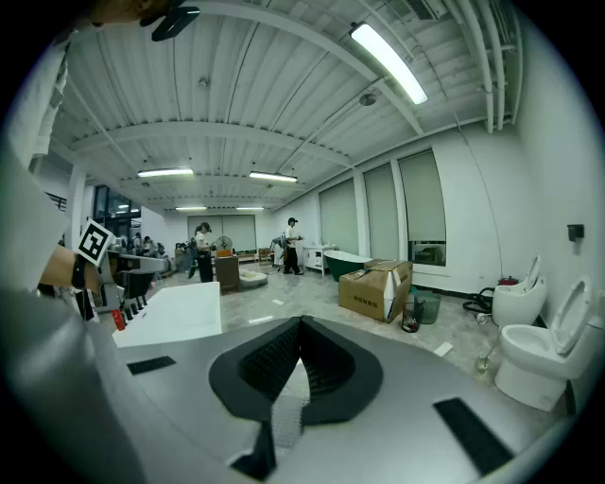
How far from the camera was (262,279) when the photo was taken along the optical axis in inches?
126.51

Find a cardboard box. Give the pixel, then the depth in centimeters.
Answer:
(376, 288), 150.2 centimeters

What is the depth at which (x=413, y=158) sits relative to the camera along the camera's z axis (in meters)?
2.161

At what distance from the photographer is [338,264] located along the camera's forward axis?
3056 mm

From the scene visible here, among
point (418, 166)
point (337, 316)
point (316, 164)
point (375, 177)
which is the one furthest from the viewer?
point (316, 164)

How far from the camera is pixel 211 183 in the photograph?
3.576 meters

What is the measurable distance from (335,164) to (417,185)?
2.012 m

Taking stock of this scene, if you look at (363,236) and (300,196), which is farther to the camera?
(300,196)

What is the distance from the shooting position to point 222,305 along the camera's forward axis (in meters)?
2.164

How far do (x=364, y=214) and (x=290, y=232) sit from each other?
2097 millimetres

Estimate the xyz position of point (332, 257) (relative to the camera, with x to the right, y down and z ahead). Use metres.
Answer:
(0.659, 0.247, 3.182)

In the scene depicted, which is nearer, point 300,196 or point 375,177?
point 375,177

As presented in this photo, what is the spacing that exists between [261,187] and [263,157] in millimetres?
1855

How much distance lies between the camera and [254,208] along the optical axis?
5.933 m

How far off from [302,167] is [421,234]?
3163 millimetres

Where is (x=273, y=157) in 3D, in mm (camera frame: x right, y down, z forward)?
(-657, -1998, 2861)

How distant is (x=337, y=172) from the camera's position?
345.2cm

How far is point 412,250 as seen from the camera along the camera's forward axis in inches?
96.97
